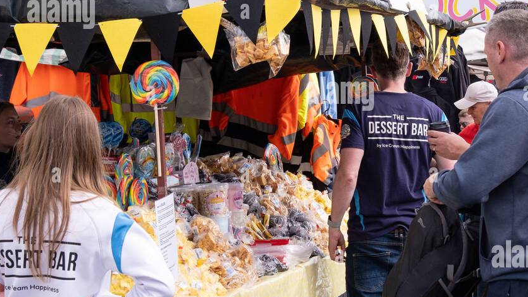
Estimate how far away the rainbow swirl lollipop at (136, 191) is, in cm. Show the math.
Endpoints: (138, 177), (138, 205)
Actual span ≈ 16.2 cm
Apparent span = 205 - 177 = 28 px
Focal length ≈ 740 px
Distance = focal length · actual span / apparent span = 740 · 16.2 / 28 = 428.1 cm
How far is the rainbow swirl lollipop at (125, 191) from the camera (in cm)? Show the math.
Endpoints: (129, 175), (124, 208)
Actual span ≈ 19.7 cm
Apparent span = √((129 - 124)² + (208 - 175)²) = 33 px
Distance = focal length · actual span / apparent span = 740 · 19.7 / 33 = 441.8 cm
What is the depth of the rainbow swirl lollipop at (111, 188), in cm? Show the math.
Endpoints: (108, 175), (114, 200)
Actual span ≈ 15.1 cm
Apparent span = √((114 - 108)² + (200 - 175)²) = 26 px
Distance = focal length · actual span / apparent span = 740 · 15.1 / 26 = 429.8 cm
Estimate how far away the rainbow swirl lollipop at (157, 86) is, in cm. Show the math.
Endpoints: (129, 84), (179, 84)
Actual span ≈ 24.3 cm
Apparent span = 179 - 129 = 50 px
Distance = focal length · actual span / apparent span = 740 · 24.3 / 50 = 359.6 cm
